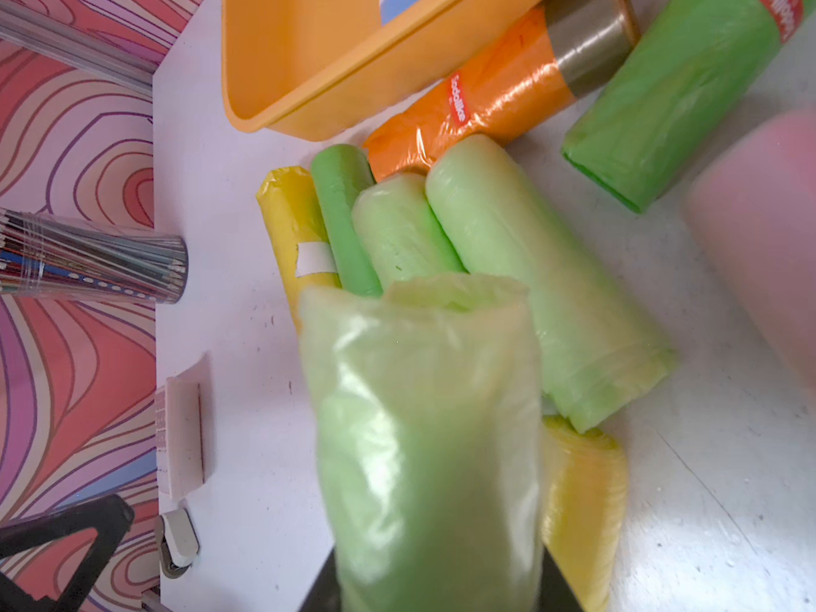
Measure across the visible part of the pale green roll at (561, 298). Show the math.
True size: about 13.4 cm
Opposite edges: (457, 144), (630, 400)
Size in pixels = sqrt((630 - 457)^2 + (400 - 144)^2) = 309 px
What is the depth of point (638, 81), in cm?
15.8
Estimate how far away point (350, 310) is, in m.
0.066
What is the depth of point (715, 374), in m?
0.174
